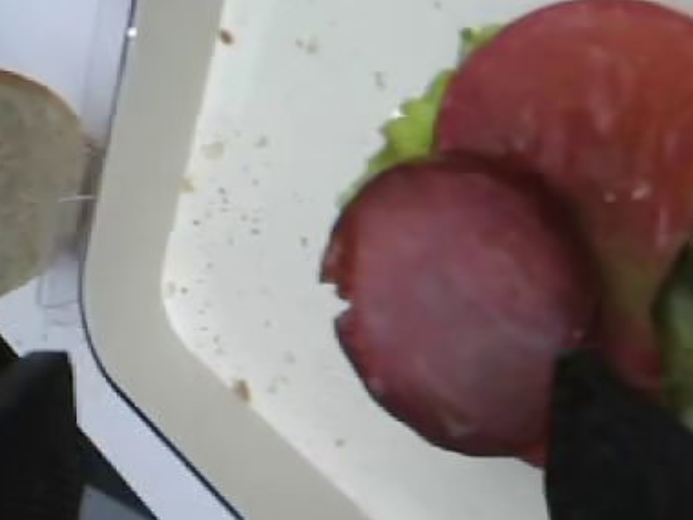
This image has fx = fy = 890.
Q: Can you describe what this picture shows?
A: A close view from above of a pale tray with crumbs and sandwich fillings on it, with black gripper fingers at the lower edges and a piece of bread off to the left.
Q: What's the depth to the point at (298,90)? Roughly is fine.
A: Around 23 cm.
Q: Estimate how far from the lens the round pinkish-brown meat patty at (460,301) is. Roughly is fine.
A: Around 16 cm.
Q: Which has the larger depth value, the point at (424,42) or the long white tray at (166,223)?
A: The long white tray at (166,223).
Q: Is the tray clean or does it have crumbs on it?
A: It has crumbs scattered on it.
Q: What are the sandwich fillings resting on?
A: A pale tray
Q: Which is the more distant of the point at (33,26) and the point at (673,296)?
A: The point at (33,26).
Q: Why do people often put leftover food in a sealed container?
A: It helps keep the food fresh for longer.
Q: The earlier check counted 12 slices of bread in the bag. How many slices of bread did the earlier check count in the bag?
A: 12 slices
